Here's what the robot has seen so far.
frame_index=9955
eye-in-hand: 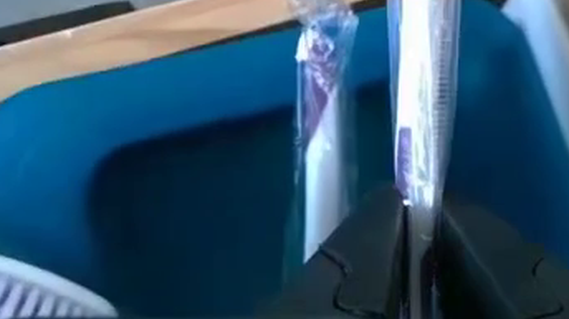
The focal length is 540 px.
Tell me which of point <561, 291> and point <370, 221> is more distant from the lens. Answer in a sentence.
Point <370, 221> is farther.
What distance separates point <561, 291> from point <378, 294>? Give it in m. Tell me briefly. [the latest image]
Straight line: 0.02 metres.
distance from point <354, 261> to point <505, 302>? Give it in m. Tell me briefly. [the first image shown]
Straight line: 0.02 metres.
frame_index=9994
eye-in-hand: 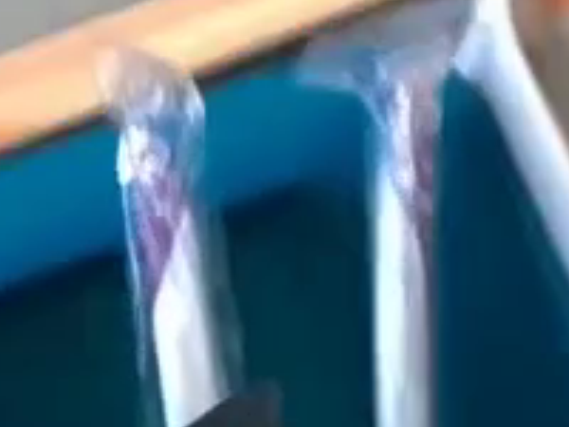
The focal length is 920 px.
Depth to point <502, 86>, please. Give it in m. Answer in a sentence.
The camera is 0.13 metres from point <502, 86>.
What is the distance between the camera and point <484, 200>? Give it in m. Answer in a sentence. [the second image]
The camera is 0.14 metres from point <484, 200>.
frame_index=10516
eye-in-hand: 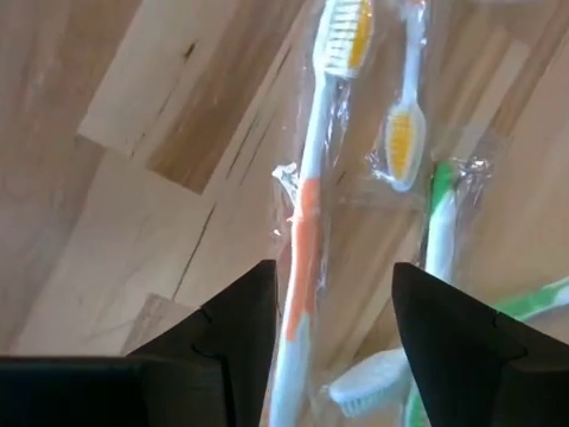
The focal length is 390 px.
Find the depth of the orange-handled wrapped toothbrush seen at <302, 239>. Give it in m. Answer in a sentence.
That's 0.14 metres.
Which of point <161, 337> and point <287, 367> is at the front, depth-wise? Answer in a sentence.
It's point <161, 337>.
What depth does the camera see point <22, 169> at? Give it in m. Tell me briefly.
Maybe 0.12 metres.
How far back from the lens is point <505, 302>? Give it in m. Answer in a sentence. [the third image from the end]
Its depth is about 0.06 metres.
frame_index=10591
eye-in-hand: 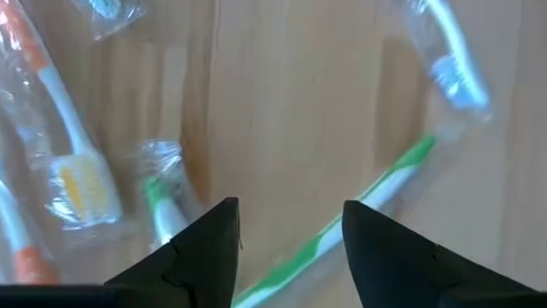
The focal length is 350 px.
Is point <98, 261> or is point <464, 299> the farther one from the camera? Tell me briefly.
Looks like point <98, 261>.
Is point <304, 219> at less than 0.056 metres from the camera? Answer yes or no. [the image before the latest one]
no
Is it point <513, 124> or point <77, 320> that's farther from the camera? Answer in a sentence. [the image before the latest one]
That's point <513, 124>.
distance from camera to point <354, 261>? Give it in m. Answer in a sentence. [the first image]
The depth is 0.07 metres.
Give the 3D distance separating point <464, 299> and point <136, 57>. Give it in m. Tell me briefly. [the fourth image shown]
0.14 metres
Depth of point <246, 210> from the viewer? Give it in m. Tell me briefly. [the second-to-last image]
0.14 metres or so.
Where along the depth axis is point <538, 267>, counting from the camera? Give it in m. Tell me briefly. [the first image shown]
About 0.07 metres.
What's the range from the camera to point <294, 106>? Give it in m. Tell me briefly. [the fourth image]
About 0.16 metres.
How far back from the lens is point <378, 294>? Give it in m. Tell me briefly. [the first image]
0.06 metres from the camera.
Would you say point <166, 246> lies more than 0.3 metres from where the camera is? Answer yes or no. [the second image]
no
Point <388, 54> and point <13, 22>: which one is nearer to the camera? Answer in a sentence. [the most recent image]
Point <13, 22> is closer to the camera.
